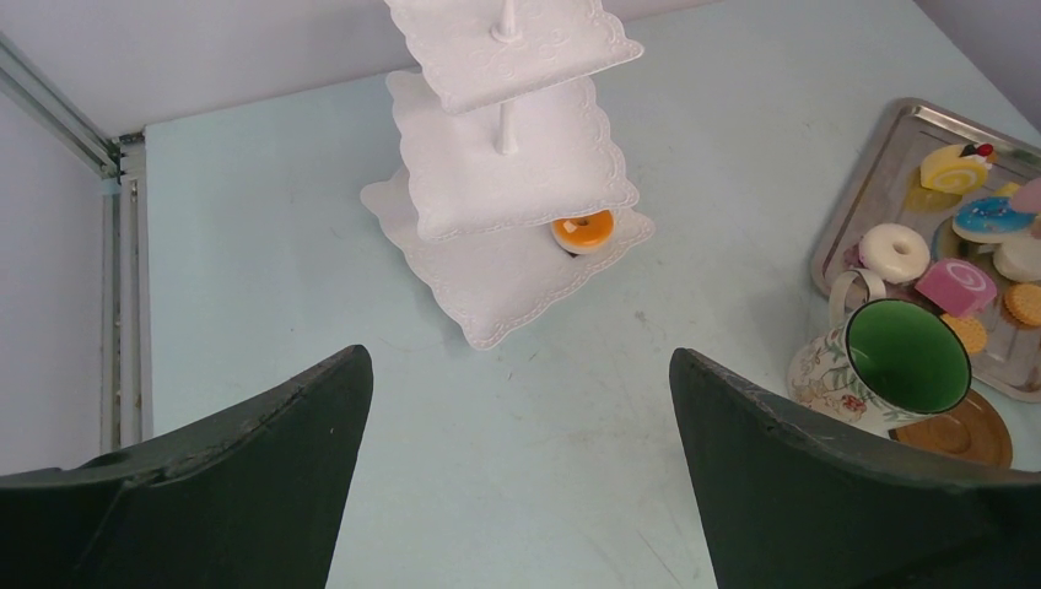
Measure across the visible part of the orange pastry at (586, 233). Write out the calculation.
Real size ≈ 6.2 cm
Endpoints: (556, 240), (613, 228)
Size in the image = sqrt((613 - 556)^2 + (240 - 228)^2) = 58 px
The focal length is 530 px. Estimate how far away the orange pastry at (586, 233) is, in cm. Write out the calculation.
Distance = focal length * real size / size in the image = 530 * 6.2 / 58 = 56.7 cm
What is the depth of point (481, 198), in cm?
46.1
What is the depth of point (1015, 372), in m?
0.54
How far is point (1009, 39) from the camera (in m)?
0.73
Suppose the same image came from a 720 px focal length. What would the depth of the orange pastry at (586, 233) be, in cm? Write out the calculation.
Distance = focal length * real size / size in the image = 720 * 6.2 / 58 = 77.0 cm
